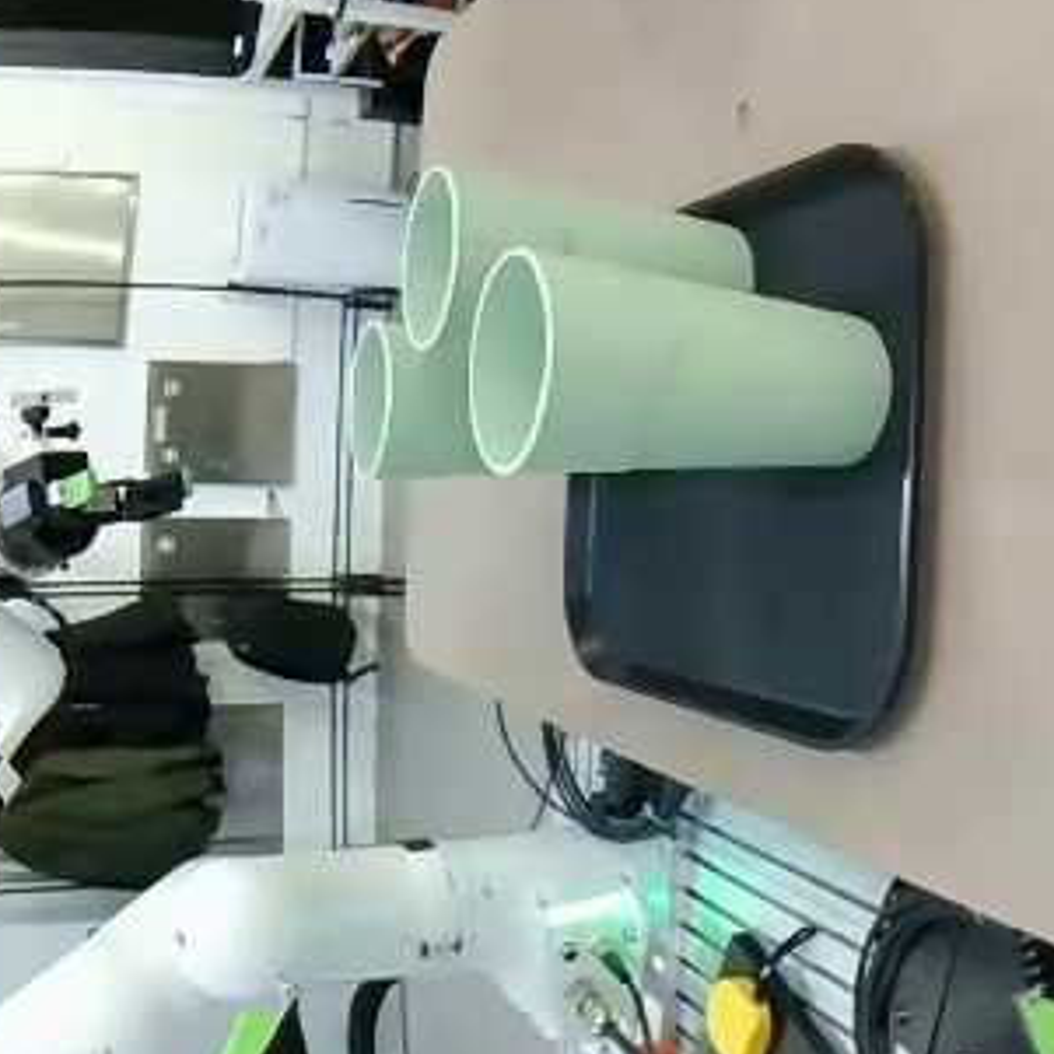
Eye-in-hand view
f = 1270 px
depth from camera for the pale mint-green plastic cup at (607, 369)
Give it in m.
Roughly 0.446 m
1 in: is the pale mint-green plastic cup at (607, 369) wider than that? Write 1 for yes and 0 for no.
1
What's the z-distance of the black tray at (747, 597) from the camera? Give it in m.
Roughly 0.623 m
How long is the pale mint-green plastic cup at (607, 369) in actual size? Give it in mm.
Roughly 172 mm
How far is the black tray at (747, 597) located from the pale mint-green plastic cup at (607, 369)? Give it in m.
Roughly 0.202 m
